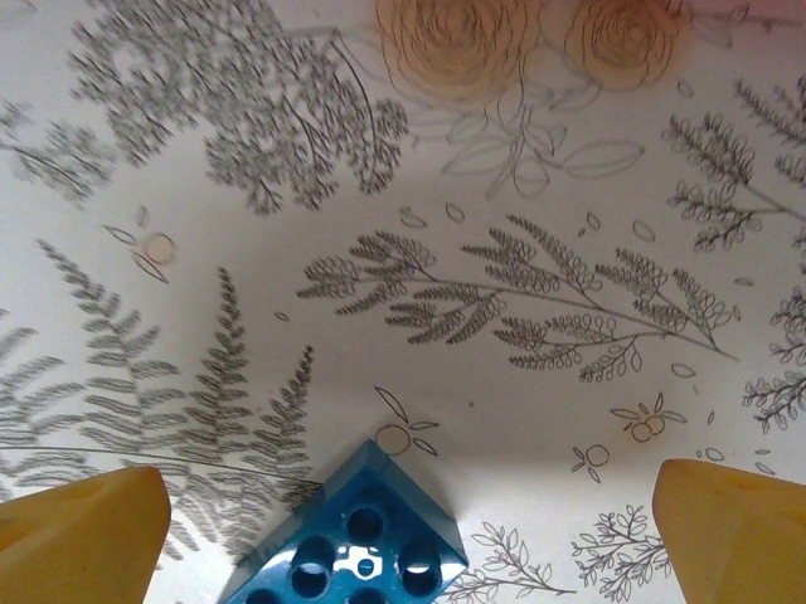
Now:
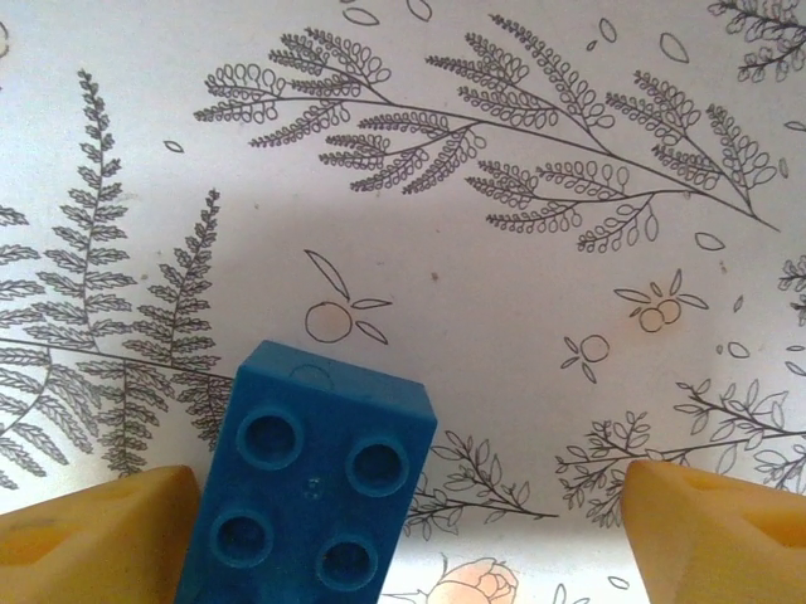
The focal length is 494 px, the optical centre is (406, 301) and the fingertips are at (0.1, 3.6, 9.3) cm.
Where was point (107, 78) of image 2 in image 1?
[237, 272]
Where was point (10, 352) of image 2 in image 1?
[162, 466]
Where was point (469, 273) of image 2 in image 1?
[497, 401]
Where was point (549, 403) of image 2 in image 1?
[564, 499]
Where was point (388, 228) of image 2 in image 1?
[436, 369]
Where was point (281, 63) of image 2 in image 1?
[358, 256]
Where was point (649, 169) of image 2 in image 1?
[631, 318]
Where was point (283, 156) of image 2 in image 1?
[359, 320]
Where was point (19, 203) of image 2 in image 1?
[174, 359]
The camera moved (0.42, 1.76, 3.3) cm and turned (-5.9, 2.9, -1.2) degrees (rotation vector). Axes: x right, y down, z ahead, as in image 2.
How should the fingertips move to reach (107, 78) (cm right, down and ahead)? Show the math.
Same point in image 1: (237, 272)
Lens distortion: small
Corrected for the turn = (237, 272) rotated by (5.9, -2.9, 1.2) degrees = (208, 215)
Disparity in y = 215 - 78 = 137 px
Pixels from centre = 215 - 301 = -86 px
Depth = (focal length * move down - pixels from centre * move ahead) / disparity = (494 * 1.76 - (-86) * 3.3) / 137 = (869.44 - (-283.8)) / 137 = 1153.24 / 137 = 8.4 cm
Right of the camera ≈ -5.2 cm
Down from the camera ≈ -3.9 cm
From the fingertips = (right, down, depth) - fingertips = (-5.2, -3.9, 8.4) - (0.1, 3.6, 9.3) = (-5.3, -7.5, -0.9) cm
Between the fingers? no
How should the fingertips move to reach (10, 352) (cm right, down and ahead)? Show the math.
Same point in image 1: (162, 466)
Lens distortion: small
Corrected for the turn = (162, 466) rotated by (5.9, -2.9, 1.2) degrees = (135, 409)
Disparity in x = 135 - 10 = 125 px
Pixels from centre = 135 - 406 = -271 px
Depth = (focal length * move right - pixels from centre * move ahead) / disparity = (494 * 0.42 - (-271) * 3.3) / 125 = (207.48 - (-894.3)) / 125 = 1101.78 / 125 = 8.8 cm
Right of the camera = (x - centre x) * depth / focal length = (10 - 406) * 8.8 / 494 = -7.1 cm
Down from the camera = (y - centre y) * depth / focal length = (352 - 301) * 8.8 / 494 = 0.9 cm
From the fingertips = (right, down, depth) - fingertips = (-7.1, 0.9, 8.8) - (0.1, 3.6, 9.3) = (-7.2, -2.7, -0.5) cm
Between the fingers? no
